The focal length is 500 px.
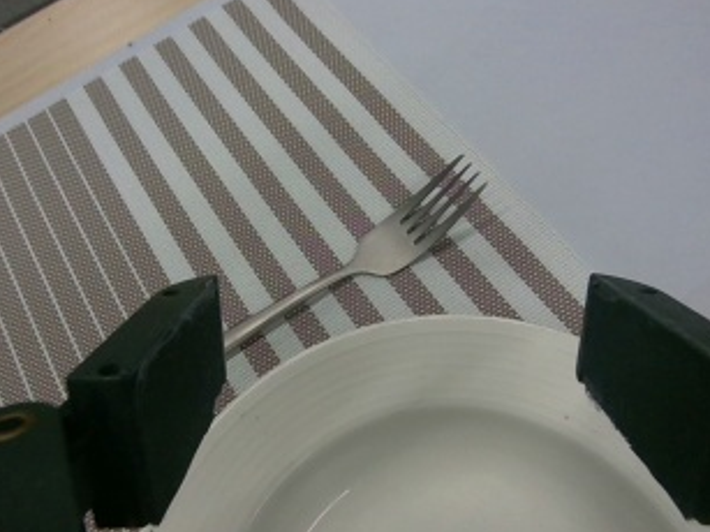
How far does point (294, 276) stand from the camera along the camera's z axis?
22.7cm

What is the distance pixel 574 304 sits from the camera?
20.6 cm

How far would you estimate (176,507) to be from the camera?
0.539 feet

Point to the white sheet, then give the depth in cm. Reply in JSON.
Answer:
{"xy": [657, 119], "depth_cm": 23.3}

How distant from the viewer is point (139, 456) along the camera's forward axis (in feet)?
0.223

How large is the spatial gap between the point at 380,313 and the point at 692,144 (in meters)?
0.163

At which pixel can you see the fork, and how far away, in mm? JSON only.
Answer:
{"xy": [382, 253], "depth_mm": 224}

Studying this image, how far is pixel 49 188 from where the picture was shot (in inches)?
10.37

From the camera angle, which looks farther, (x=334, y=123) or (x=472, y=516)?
(x=334, y=123)

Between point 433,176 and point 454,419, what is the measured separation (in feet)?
0.377

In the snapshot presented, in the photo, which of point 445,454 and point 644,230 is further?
point 644,230

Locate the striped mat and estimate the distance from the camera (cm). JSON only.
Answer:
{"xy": [82, 223], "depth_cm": 25.2}

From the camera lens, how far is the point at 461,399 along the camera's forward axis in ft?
0.563

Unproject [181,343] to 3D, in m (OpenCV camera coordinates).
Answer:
(-0.027, 0.012, 0.079)

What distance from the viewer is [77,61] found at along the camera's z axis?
304mm

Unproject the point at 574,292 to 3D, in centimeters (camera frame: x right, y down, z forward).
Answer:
(9.2, 1.1, 20.8)

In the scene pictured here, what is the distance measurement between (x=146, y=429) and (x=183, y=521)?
0.382ft

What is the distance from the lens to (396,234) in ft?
0.744

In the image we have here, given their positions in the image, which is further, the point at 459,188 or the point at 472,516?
the point at 459,188

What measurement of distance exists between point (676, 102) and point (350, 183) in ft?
0.524
